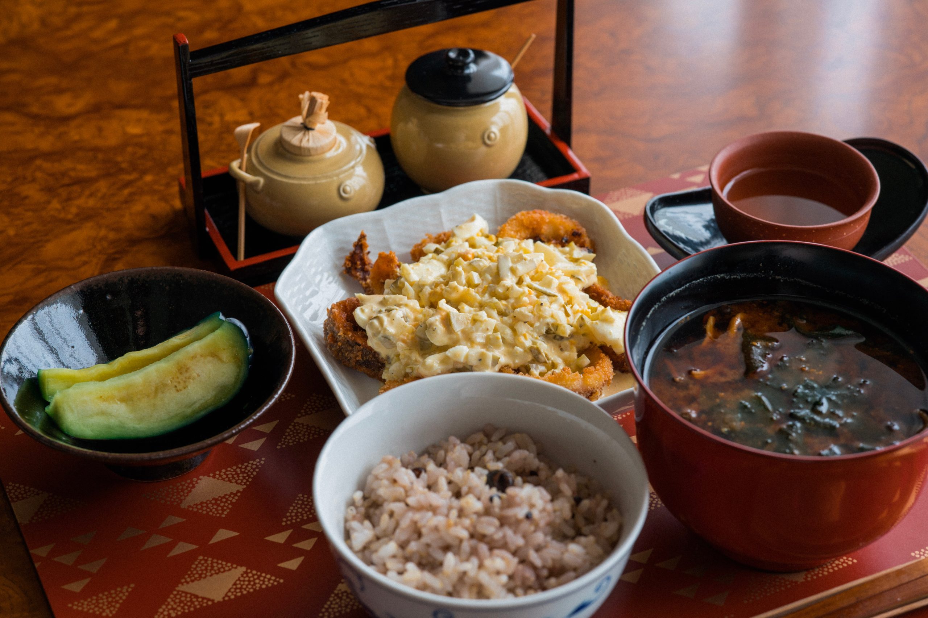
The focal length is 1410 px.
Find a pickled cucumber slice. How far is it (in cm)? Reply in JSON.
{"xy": [157, 392], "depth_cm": 57.6}
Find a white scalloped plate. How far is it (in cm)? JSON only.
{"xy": [438, 216], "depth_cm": 68.7}
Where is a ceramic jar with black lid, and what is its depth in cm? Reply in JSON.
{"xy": [458, 120], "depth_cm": 70.4}
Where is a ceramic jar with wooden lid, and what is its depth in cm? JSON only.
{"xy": [309, 171], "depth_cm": 68.6}
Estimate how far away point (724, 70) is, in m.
0.85
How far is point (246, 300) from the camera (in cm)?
60.8
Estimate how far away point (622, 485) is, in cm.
52.3
